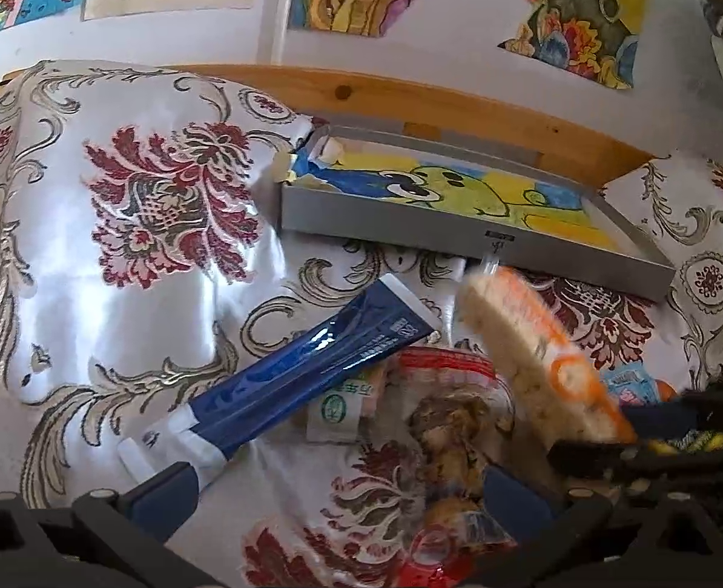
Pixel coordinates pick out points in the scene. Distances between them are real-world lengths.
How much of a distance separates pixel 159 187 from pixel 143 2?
42.5 centimetres

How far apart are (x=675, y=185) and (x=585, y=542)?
55.1 cm

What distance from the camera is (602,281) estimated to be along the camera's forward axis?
34.6 centimetres

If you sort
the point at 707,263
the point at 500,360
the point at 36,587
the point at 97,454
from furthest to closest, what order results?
the point at 707,263 > the point at 500,360 > the point at 97,454 > the point at 36,587

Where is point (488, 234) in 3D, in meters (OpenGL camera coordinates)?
(0.097, 0.047, -0.333)

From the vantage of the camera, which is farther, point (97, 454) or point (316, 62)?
point (316, 62)

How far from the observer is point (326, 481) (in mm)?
204

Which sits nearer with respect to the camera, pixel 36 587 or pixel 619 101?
pixel 36 587

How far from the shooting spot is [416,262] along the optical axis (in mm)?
358

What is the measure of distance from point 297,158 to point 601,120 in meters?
0.52

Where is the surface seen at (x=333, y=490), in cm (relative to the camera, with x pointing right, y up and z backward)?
(-1.3, -9.3, -20.0)

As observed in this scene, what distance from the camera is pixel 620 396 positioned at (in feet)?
0.86

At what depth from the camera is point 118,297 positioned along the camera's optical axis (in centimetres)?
23.4

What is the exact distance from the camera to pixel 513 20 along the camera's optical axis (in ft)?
1.78

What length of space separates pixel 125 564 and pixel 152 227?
10.37 inches

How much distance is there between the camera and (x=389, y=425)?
0.24 meters

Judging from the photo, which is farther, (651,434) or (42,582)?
(651,434)

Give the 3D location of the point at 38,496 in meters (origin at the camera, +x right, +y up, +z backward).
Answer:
(-0.124, -0.073, -0.125)

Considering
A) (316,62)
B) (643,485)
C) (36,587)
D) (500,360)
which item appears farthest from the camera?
(316,62)

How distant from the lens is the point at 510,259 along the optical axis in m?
0.34

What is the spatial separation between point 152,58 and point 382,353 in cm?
57.1

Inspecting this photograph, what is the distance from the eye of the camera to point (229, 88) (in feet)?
1.34

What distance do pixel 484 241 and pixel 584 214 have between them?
281 millimetres
